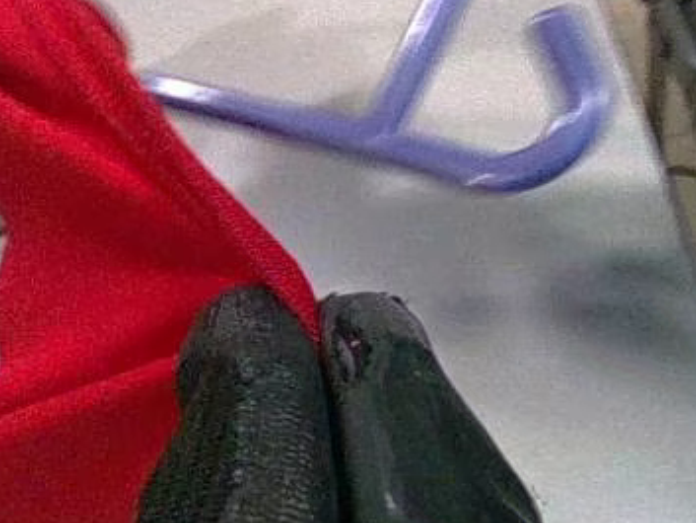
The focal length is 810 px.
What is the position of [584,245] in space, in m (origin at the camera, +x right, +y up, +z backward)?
(0.072, 0.005, -0.258)

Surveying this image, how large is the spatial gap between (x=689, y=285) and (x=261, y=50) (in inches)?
10.19

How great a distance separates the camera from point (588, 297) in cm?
24.4

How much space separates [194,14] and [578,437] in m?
0.367

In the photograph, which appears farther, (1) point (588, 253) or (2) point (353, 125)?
(1) point (588, 253)

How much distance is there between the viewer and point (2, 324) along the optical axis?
19.8 centimetres

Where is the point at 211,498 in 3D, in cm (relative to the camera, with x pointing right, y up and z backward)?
(-1.0, -1.8, -6.0)

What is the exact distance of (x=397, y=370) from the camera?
7.3cm

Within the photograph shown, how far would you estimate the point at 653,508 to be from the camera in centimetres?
19.6

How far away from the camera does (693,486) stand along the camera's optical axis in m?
0.198

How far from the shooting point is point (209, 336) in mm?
80

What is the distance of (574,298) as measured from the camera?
0.244m

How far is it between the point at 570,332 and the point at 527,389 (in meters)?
0.023

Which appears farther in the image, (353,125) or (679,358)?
(679,358)

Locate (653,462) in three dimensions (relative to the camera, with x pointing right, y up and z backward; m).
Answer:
(0.074, -0.049, -0.204)

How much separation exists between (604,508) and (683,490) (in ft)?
0.060

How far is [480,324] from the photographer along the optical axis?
0.806 ft

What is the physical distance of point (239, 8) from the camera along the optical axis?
465mm

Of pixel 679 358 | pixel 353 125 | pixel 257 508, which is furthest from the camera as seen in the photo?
pixel 679 358

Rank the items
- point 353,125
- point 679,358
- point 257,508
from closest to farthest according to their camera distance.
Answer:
point 257,508 → point 353,125 → point 679,358

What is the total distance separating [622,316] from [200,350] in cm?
18.3

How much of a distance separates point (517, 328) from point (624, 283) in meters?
0.034

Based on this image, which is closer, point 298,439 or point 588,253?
point 298,439
